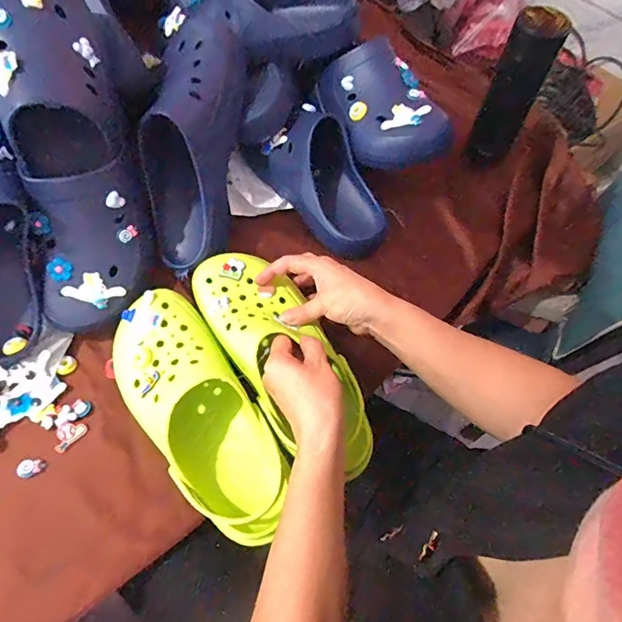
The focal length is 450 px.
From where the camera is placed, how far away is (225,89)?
22.97 inches

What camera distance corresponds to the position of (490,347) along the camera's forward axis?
0.47 m

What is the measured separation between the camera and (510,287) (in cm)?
69.0

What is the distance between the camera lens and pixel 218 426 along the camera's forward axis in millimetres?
507

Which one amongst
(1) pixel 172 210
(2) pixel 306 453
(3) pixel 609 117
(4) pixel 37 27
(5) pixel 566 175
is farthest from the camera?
(3) pixel 609 117

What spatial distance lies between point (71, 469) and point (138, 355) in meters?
0.15

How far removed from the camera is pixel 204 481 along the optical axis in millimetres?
456

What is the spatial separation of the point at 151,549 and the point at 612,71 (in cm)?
173.4

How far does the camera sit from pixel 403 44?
0.85m

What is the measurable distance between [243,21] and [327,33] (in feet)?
0.38

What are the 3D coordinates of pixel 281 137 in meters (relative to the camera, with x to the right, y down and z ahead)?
(-0.040, -0.234, 0.608)

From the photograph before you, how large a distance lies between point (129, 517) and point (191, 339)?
200 millimetres

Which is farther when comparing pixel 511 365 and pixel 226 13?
pixel 226 13

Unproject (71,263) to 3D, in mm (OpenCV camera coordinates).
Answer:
(-268, -53, 505)

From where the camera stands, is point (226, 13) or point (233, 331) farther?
point (226, 13)

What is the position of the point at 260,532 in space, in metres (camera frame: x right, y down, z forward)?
(-0.049, 0.215, 0.436)

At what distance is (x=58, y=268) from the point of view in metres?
0.50

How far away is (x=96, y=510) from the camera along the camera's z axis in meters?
0.48

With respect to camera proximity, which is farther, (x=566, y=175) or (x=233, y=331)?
(x=566, y=175)

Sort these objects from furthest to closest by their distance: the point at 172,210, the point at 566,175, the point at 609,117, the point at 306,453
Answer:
the point at 609,117
the point at 566,175
the point at 172,210
the point at 306,453

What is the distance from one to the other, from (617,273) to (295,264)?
17.66 inches

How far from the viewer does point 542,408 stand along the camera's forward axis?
0.45 meters

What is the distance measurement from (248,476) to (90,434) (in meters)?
0.19
